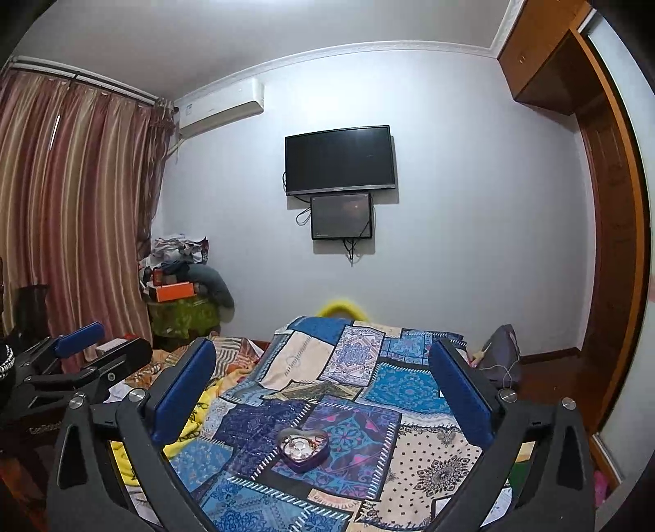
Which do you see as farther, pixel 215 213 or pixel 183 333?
pixel 215 213

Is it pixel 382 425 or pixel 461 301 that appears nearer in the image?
pixel 382 425

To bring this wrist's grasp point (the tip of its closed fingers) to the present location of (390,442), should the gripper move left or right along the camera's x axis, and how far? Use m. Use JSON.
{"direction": "right", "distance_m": 0.135}

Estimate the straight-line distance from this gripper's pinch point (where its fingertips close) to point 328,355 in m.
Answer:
0.780

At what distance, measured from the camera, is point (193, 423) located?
523 mm

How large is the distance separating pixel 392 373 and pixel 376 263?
0.920m

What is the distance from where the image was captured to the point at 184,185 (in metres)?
1.932

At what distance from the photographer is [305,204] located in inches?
65.43

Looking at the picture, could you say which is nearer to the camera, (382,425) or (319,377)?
(382,425)

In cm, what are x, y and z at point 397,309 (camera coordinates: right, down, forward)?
(51.2, 25.5, 158.4)

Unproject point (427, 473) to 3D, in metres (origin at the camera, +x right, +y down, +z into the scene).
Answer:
(0.191, 0.358, 0.308)

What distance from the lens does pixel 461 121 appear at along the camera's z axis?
1.287 m

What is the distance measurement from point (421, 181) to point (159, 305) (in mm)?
1964

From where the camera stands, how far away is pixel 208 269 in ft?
5.619

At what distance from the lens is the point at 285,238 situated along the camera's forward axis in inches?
68.07

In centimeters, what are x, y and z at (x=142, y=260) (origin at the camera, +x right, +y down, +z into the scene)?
(-148.1, -8.4, 175.1)

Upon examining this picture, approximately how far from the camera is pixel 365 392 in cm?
62.9

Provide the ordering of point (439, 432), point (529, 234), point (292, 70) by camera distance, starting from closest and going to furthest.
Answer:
point (439, 432), point (529, 234), point (292, 70)

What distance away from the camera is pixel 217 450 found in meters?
0.414

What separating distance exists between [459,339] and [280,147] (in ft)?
5.347

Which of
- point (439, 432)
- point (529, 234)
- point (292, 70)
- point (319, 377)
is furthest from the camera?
point (292, 70)

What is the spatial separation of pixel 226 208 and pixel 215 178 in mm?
296

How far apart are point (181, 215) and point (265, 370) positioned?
178.6 cm

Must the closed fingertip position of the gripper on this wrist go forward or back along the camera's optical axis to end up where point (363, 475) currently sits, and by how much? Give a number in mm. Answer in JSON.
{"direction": "forward", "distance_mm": 202}

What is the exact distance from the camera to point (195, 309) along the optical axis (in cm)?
163.6

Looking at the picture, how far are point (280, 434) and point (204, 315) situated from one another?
4.990ft

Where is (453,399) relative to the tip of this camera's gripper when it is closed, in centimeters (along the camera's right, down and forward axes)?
(6.4, 2.6, -3.1)
